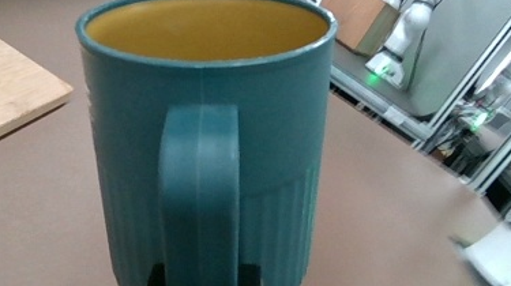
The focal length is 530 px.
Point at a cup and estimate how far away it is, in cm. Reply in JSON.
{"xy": [209, 82], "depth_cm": 13.1}
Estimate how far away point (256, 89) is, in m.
0.135
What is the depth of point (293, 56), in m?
0.137
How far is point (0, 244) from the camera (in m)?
0.344
